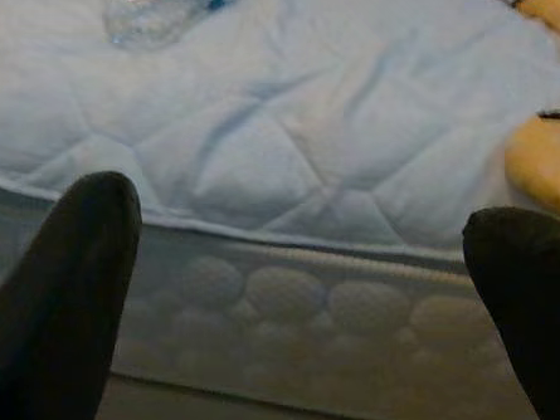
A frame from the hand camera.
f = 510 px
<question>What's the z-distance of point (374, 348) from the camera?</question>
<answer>43.4 cm</answer>
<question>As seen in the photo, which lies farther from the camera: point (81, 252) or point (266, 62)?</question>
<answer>point (266, 62)</answer>
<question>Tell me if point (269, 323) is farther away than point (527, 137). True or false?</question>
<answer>true</answer>
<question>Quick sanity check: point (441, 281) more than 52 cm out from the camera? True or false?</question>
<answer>false</answer>
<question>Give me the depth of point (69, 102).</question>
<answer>39.5 cm</answer>
